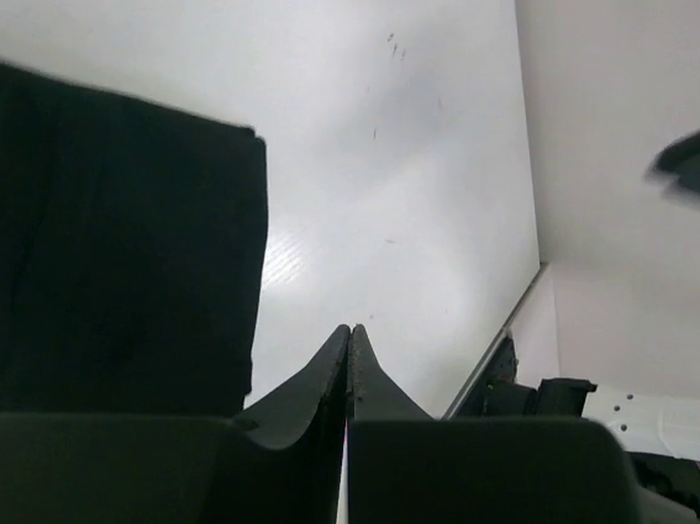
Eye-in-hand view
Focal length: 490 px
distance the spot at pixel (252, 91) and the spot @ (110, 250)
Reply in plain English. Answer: Straight-line distance, the spot at pixel (252, 91) to the spot @ (110, 250): 13.8 centimeters.
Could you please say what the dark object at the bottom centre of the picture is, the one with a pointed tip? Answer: The gripper
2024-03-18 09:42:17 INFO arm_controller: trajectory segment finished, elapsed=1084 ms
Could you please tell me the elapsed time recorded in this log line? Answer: 1084 ms
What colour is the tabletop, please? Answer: White
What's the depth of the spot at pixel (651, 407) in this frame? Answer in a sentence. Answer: The spot at pixel (651, 407) is at a depth of 47.9 centimeters.
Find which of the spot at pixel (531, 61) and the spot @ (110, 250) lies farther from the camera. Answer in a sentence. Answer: Comparing the spot at pixel (531, 61) with the spot @ (110, 250), the object at greater depth is the spot at pixel (531, 61).
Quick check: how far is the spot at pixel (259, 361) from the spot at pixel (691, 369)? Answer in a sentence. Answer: A string stretched from the spot at pixel (259, 361) to the spot at pixel (691, 369) would measure 75.0 centimeters.
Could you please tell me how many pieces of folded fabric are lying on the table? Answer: One
